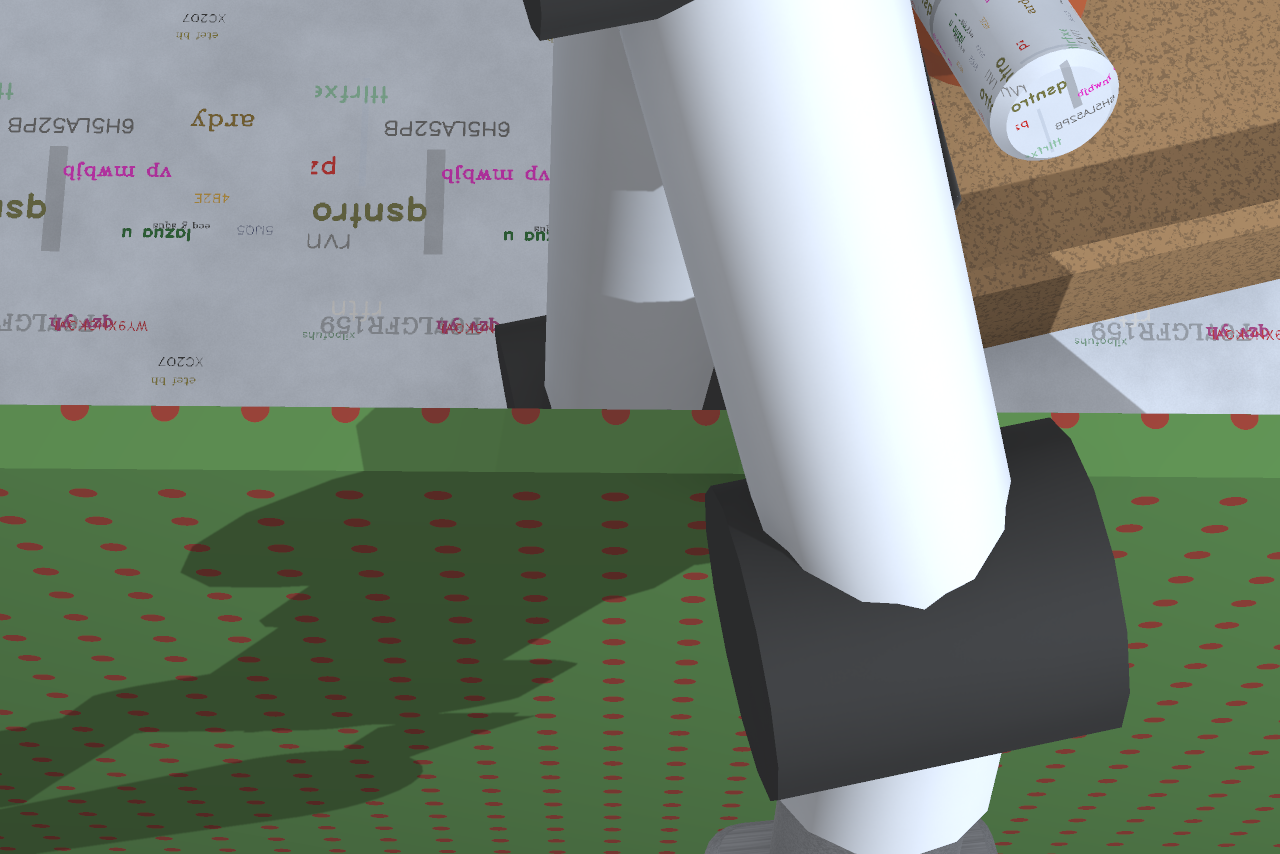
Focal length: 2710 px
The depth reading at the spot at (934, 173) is 26 in.
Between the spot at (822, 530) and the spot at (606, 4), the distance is 7 in.
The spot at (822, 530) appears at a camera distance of 27 in.
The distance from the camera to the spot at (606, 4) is 23 in.
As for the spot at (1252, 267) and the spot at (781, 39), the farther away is the spot at (1252, 267).
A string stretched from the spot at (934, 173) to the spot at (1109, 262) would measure 26 in.
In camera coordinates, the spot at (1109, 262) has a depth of 52 in.
